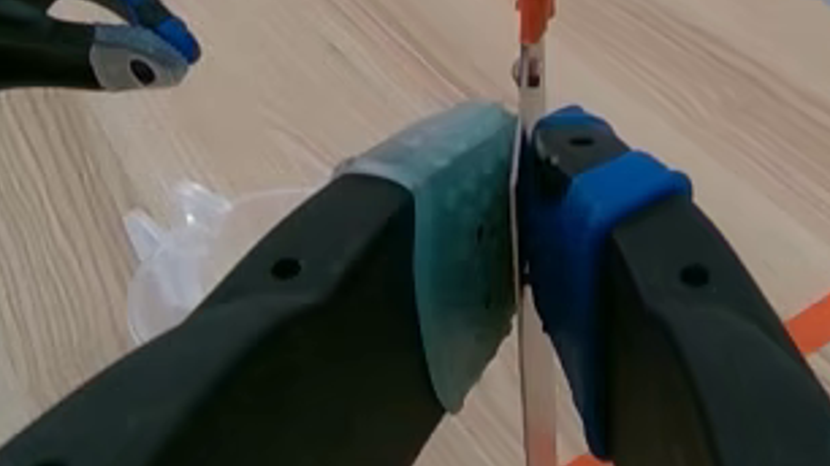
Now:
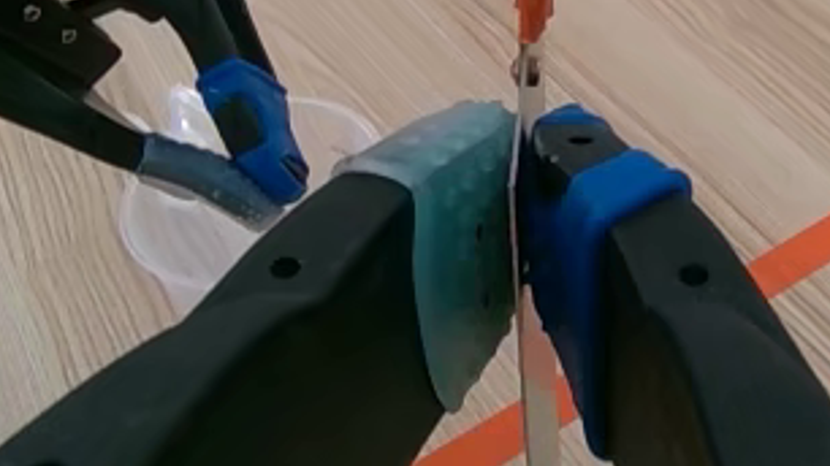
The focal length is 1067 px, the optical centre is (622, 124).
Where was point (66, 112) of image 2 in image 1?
moved
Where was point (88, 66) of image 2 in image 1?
moved
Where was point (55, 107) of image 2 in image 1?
moved
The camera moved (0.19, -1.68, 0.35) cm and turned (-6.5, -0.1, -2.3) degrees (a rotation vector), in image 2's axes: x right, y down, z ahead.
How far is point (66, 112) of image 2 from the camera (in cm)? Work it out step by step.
Match in image 1: it moved, so can't triangulate
Depth by eye ≈ 25.5 cm
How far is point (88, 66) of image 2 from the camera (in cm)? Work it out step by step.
Match in image 1: it moved, so can't triangulate
Depth by eye ≈ 26.7 cm
